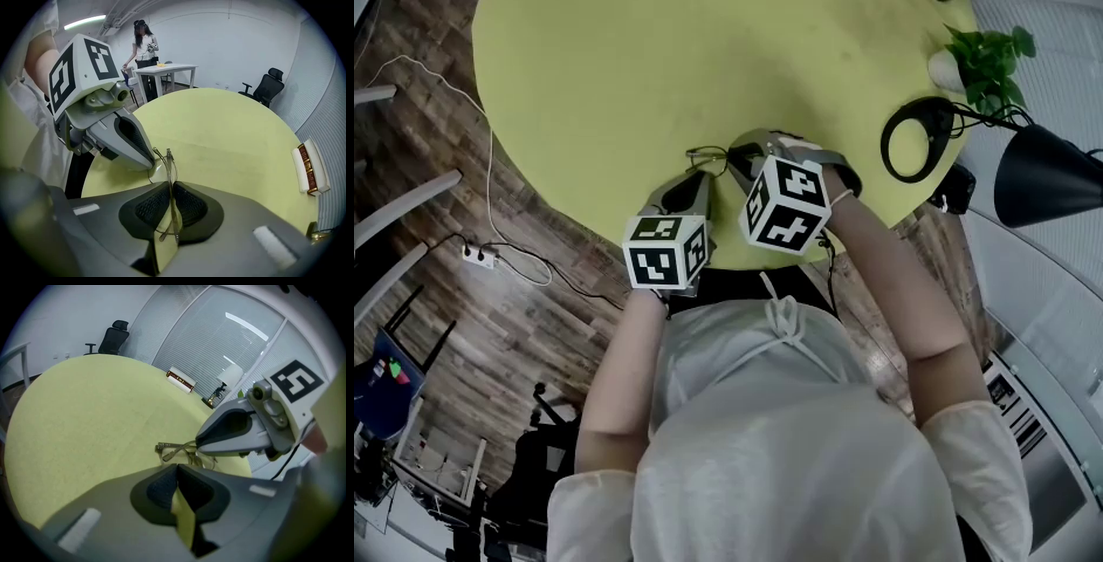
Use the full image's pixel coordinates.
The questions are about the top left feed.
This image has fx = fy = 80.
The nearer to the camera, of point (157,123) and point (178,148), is point (178,148).
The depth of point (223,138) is 18.8 centimeters.
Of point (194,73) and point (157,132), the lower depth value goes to point (157,132).
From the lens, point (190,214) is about 6.6 centimeters away.
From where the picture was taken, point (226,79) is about 152.1 centimeters away.
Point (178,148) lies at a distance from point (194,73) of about 158.0 centimeters.
